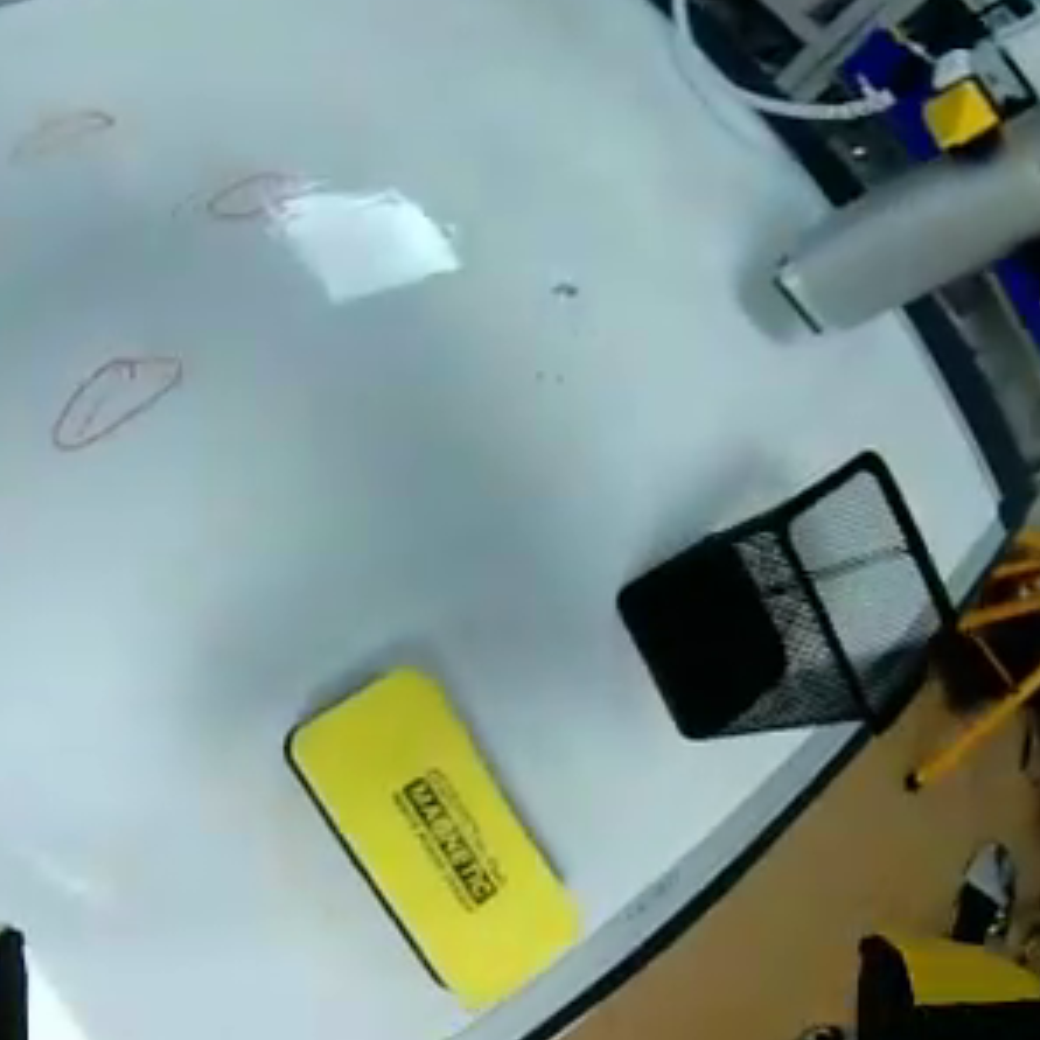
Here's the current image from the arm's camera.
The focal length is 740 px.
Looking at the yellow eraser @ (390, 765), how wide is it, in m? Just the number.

0.050

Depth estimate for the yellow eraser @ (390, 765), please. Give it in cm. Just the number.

22.2

